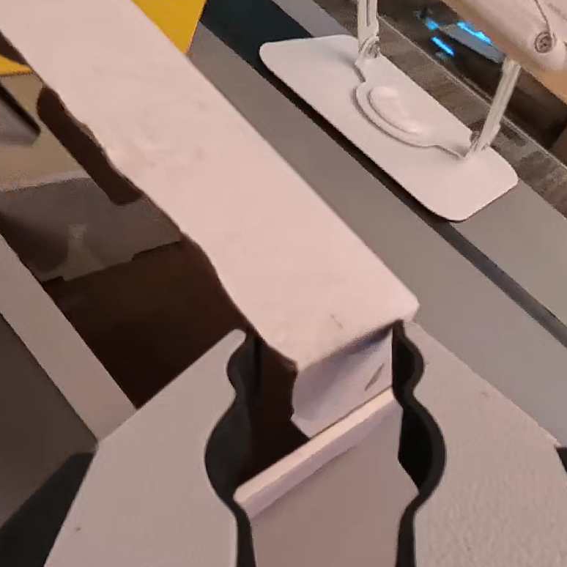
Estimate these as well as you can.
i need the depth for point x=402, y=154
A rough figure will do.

Around 51 cm.

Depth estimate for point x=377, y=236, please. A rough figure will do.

Around 42 cm.

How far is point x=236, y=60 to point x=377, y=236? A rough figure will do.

Around 20 cm.

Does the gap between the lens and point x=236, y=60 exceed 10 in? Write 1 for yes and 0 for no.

1

